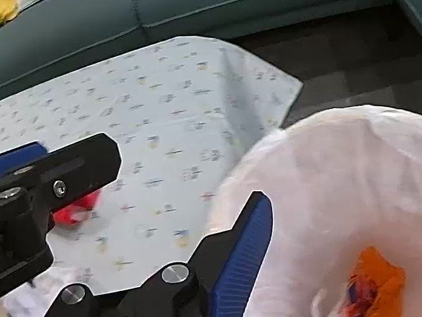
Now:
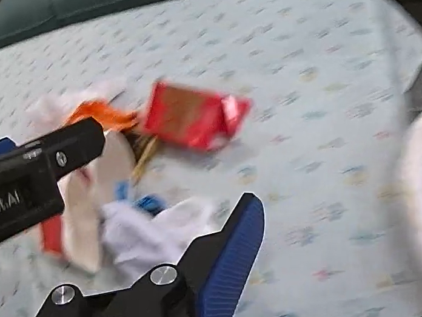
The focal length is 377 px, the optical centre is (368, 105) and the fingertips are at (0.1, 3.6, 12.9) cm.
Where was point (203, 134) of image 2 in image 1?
[66, 210]
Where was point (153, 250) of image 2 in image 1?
[28, 316]
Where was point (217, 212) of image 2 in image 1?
[81, 279]
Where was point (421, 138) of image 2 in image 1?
[226, 198]
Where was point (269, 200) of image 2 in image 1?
[116, 266]
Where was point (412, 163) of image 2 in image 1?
[218, 223]
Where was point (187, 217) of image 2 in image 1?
[49, 285]
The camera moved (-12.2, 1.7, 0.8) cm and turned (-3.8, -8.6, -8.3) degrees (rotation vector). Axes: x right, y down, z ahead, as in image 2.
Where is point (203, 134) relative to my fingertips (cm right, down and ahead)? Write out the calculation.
In image 1: (66, 210)
Lens distortion: too large to triangulate
Depth ≈ 31.7 cm
Right of the camera ≈ -14.9 cm
Down from the camera ≈ 2.6 cm
From the fingertips = (right, down, depth) - fingertips = (-14.9, 2.6, 31.7) - (0.1, 3.6, 12.9) = (-15.0, -1.0, 18.8) cm
Would the fingertips close on that exact spot? no
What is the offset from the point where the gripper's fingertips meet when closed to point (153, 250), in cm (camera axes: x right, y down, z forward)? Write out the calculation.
In image 1: (28, 316)
Lens distortion: too large to triangulate
Depth ≈ 23.5 cm
Right of the camera ≈ -16.2 cm
Down from the camera ≈ 11.0 cm
From the fingertips = (right, down, depth) - fingertips = (-16.2, 11.0, 23.5) - (0.1, 3.6, 12.9) = (-16.3, 7.4, 10.6) cm
Would the fingertips close on that exact spot? no
